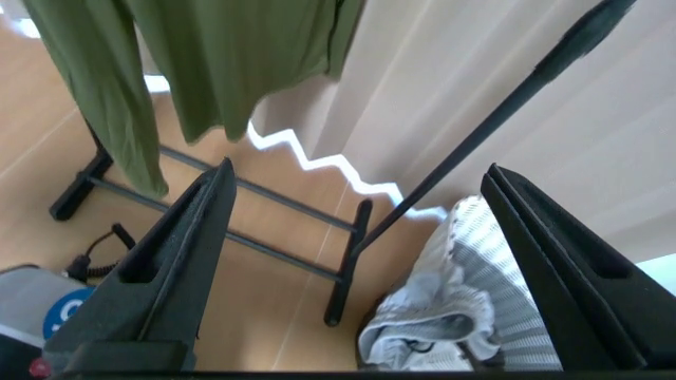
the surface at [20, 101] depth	85.7 centimetres.
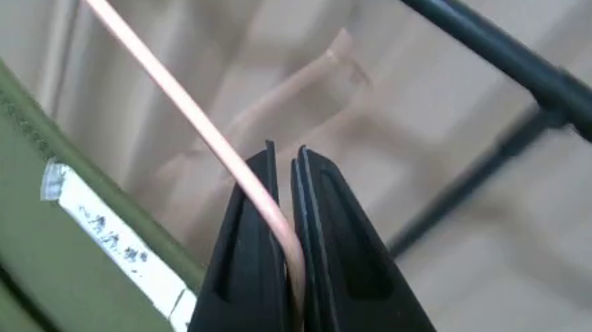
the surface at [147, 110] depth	75.0 centimetres.
